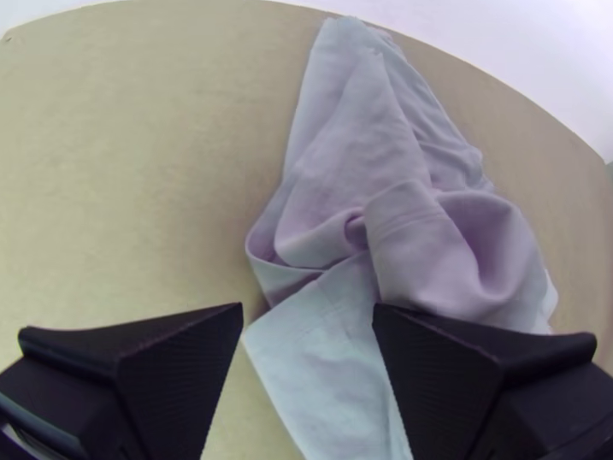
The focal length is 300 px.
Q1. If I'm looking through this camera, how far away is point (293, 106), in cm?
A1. Looks like 19.5 cm.

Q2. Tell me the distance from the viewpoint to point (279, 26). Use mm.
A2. About 216 mm.

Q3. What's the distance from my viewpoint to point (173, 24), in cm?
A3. That's 18.8 cm.

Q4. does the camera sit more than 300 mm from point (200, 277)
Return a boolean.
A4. False

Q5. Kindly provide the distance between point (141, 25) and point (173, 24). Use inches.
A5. approx 1.2 in

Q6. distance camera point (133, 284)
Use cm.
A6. I'd say 13.8 cm.

